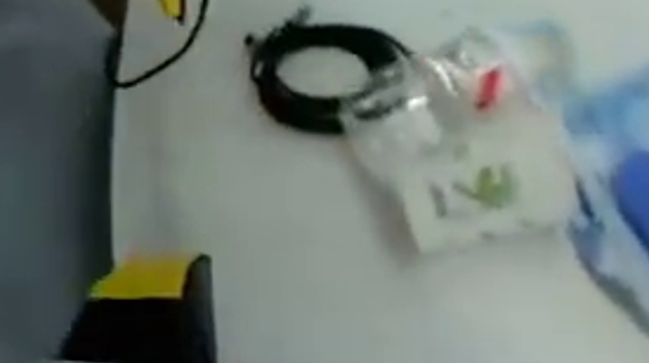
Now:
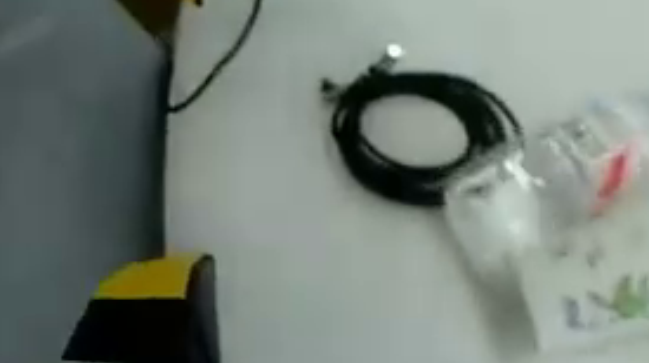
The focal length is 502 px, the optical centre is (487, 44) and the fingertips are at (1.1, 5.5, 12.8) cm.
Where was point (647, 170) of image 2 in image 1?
[520, 84]
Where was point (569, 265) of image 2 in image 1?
[437, 159]
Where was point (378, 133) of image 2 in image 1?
[292, 76]
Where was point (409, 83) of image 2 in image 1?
[325, 36]
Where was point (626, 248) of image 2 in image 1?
[493, 147]
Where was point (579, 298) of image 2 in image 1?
[445, 188]
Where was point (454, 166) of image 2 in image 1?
[353, 96]
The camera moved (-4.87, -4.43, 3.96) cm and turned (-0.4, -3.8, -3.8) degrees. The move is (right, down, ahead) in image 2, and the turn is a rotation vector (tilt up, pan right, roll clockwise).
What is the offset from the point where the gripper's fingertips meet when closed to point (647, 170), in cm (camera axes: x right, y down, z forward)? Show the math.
In image 1: (520, 84)
Lens distortion: too large to triangulate
Depth by eye ≈ 25.3 cm
Right of the camera ≈ 8.6 cm
Down from the camera ≈ 6.8 cm
Offset = (right, down, depth) - fingertips = (8.6, 6.8, 25.3) - (1.1, 5.5, 12.8) = (7.5, 1.3, 12.5) cm
Between the fingers? no
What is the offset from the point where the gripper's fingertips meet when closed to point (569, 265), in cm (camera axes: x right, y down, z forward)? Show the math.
In image 1: (437, 159)
Lens distortion: too large to triangulate
Depth by eye ≈ 20.6 cm
Right of the camera ≈ 3.7 cm
Down from the camera ≈ 9.8 cm
Offset = (right, down, depth) - fingertips = (3.7, 9.8, 20.6) - (1.1, 5.5, 12.8) = (2.6, 4.3, 7.8) cm
Between the fingers? no
